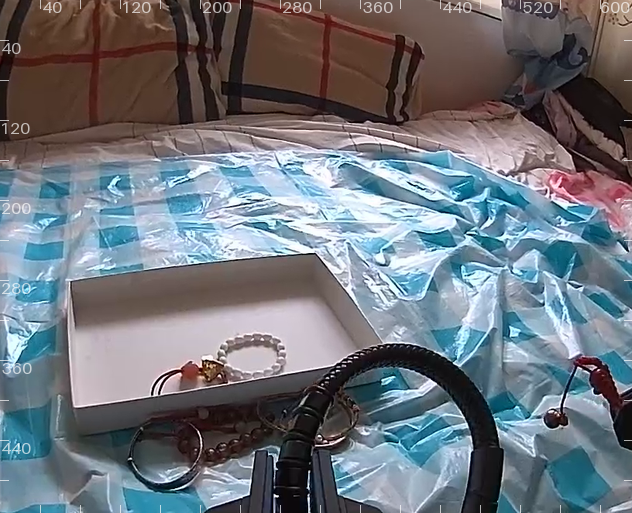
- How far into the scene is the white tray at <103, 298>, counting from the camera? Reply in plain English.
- It's about 480 mm away.
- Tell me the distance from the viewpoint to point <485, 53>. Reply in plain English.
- Close to 1449 mm.
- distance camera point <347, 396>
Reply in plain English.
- Close to 431 mm.
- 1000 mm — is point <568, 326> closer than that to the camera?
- yes
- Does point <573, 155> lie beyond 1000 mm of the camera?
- yes
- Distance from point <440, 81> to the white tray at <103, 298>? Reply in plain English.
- I'd say 1284 mm.
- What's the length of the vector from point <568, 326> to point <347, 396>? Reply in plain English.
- About 326 mm apart.
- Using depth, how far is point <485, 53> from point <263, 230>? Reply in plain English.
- Somewhere around 1200 mm.
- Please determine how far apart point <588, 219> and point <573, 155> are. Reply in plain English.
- I'd say 644 mm.
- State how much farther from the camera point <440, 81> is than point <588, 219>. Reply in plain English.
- Roughly 622 mm.
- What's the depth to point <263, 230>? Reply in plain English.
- Estimated at 693 mm.
